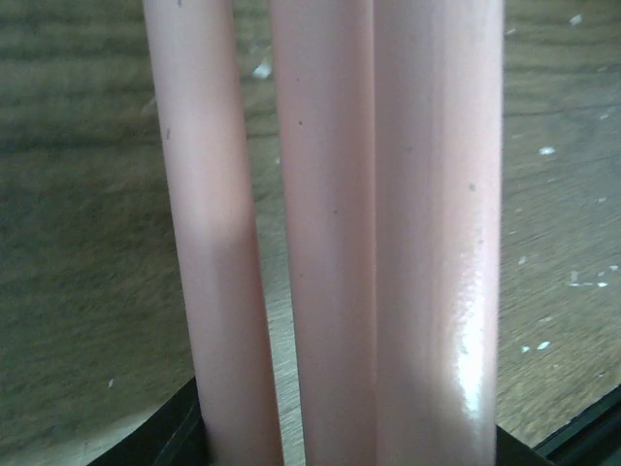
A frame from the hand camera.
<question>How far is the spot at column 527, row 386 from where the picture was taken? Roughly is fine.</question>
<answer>About 0.20 meters from the camera.</answer>
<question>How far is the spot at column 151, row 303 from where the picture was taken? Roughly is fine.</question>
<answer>About 0.12 meters from the camera.</answer>
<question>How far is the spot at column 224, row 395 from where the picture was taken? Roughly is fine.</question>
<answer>About 0.07 meters from the camera.</answer>
